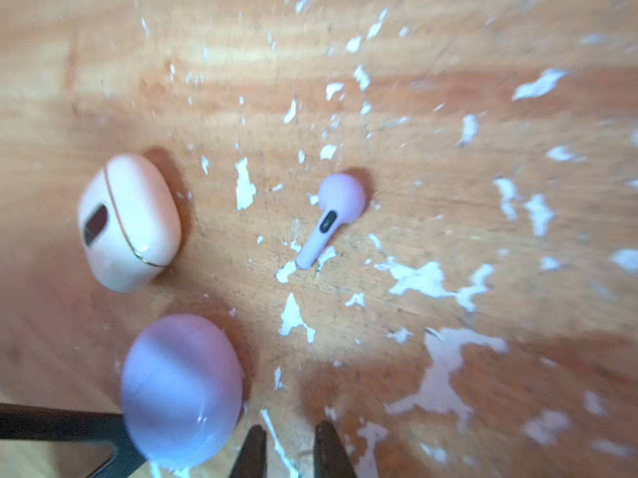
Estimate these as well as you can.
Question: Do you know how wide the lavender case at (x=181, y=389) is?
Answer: 4 cm

